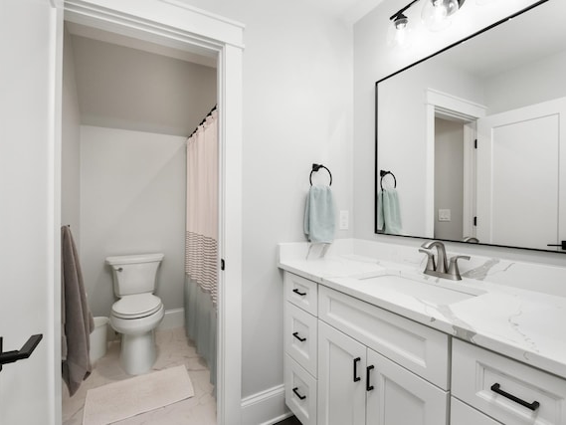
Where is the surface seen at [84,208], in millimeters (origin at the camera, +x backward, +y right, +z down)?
(-2516, -1809, -37)

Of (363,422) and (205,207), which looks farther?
(205,207)

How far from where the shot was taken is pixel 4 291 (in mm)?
632

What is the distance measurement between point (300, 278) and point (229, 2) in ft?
5.02

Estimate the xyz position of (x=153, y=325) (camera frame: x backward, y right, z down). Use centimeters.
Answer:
(-209, -98, 86)

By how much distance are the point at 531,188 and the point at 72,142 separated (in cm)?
281

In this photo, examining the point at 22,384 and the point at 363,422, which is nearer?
the point at 22,384

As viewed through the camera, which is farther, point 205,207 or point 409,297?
point 205,207

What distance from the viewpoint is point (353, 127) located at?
1903 millimetres

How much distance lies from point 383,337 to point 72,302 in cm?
153

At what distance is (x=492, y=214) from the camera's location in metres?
1.19

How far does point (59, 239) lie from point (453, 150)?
174 cm

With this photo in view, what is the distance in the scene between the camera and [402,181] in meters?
1.61

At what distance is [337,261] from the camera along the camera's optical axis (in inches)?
66.3

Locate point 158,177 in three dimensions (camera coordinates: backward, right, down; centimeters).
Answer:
(-281, -127, -36)

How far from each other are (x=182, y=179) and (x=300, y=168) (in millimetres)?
1698

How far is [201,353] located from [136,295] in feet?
2.62

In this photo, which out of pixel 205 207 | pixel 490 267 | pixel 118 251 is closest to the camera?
pixel 490 267

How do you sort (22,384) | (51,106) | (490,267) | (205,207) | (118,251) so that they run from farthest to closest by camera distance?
(118,251) > (205,207) > (490,267) > (51,106) > (22,384)

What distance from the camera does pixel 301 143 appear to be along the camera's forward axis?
1.71 m

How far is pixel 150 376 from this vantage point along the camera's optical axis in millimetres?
2031

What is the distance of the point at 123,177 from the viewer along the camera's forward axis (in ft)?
8.77

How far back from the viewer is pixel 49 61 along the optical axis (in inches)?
36.5
